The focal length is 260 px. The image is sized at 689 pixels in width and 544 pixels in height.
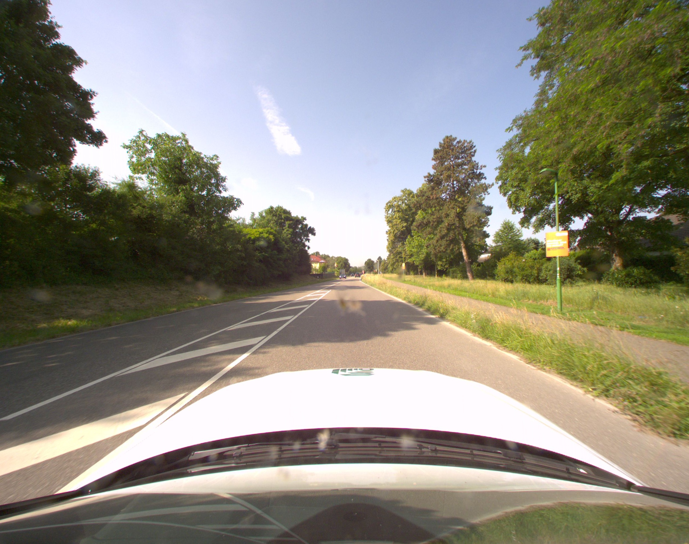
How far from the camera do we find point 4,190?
10.7 metres

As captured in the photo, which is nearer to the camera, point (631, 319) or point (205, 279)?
point (631, 319)

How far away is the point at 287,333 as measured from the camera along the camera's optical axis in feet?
21.7

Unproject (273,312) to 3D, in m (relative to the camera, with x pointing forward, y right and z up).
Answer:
(10.19, -2.99, -1.64)

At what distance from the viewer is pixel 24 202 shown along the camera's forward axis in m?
11.4

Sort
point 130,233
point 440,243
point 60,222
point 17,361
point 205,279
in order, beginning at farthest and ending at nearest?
point 440,243
point 205,279
point 130,233
point 60,222
point 17,361

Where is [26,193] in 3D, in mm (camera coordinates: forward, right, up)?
(12002, -15045, 3523)

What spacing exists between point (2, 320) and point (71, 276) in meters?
4.77

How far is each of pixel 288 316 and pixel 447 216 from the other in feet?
89.9

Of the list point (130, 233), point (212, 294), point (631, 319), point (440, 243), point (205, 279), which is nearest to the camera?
point (631, 319)

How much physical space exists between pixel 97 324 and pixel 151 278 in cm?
950

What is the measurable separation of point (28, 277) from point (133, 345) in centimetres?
990

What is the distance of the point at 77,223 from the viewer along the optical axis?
40.5 feet

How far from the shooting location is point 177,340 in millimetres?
6217

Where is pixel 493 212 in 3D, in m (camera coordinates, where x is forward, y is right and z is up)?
(29.93, 16.73, 6.61)

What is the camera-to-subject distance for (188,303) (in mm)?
14956

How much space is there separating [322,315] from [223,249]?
51.2 ft

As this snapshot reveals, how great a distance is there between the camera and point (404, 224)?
48.7 m

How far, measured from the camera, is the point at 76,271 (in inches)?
515

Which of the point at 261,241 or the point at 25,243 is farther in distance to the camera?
the point at 261,241

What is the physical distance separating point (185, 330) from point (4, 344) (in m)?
3.94

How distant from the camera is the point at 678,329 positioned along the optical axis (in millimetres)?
6114

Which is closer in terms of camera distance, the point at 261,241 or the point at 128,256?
the point at 128,256
